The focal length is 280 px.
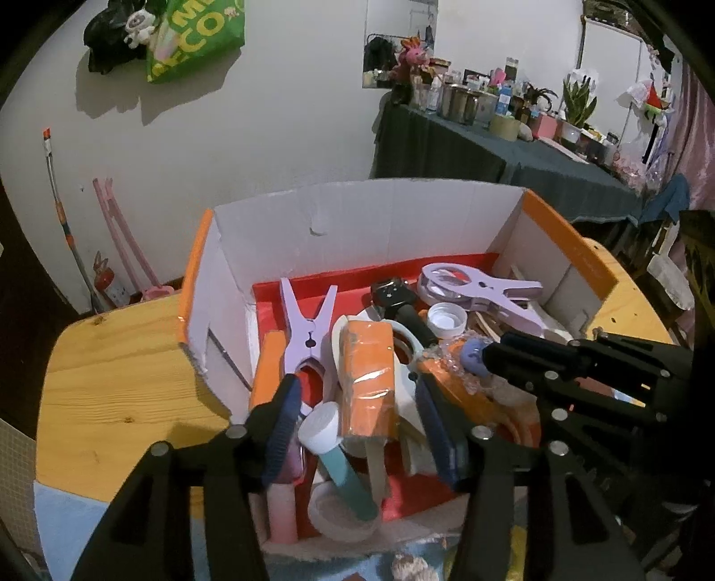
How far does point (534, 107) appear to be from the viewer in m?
0.722

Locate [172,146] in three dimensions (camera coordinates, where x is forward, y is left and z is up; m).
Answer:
(0.707, 0.691, 0.607)

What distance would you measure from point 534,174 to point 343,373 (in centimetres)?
66.0

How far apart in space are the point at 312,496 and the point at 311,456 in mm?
38

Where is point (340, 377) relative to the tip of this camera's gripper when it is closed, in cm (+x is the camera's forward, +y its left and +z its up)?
(2.0, 1.0, -0.3)

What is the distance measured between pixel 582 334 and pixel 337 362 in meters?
0.209

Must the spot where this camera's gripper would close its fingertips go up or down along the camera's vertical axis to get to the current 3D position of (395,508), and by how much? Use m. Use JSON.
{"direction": "down", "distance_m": 0.093}

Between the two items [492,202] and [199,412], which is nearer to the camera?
[199,412]

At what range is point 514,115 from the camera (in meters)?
0.752

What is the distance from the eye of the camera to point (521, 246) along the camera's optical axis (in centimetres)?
24.1

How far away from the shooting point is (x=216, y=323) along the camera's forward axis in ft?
0.479

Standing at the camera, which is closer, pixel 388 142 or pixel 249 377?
pixel 249 377

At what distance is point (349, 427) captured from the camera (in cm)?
12.8

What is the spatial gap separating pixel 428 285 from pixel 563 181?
2.206 ft

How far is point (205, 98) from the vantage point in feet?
2.063

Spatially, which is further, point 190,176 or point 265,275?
point 190,176

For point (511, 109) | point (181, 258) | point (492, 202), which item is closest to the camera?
point (492, 202)

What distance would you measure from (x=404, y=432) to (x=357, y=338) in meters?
0.063

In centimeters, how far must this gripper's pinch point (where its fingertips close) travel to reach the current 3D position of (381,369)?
2.4

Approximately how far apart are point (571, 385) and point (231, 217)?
224 millimetres

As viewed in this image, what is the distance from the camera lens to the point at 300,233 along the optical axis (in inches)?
7.98

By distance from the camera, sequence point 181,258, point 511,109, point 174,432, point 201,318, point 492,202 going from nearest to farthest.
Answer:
point 201,318
point 174,432
point 492,202
point 511,109
point 181,258

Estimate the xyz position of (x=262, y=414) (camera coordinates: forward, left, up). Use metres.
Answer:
(0.085, 0.033, -0.036)

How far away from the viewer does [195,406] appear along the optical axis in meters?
0.189

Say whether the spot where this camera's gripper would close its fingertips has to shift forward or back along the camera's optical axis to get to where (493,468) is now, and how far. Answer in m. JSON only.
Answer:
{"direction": "back", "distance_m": 0.074}

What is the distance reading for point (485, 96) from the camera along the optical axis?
617 mm

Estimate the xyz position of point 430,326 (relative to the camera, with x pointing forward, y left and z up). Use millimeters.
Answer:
(209, -56, -12)
